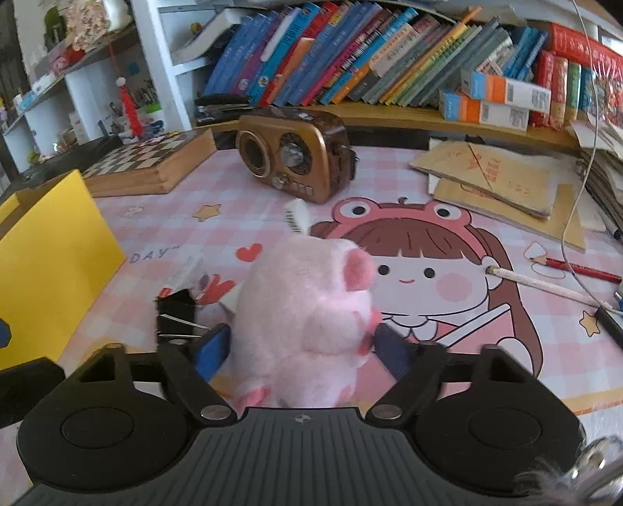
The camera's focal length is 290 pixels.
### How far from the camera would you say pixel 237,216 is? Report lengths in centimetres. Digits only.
31.2

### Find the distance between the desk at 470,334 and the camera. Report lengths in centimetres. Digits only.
17.0

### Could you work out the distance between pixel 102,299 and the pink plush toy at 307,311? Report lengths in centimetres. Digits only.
24.5

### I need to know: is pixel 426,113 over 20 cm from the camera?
yep

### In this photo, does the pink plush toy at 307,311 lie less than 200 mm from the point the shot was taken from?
yep

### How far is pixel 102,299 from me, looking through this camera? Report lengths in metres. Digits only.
0.247

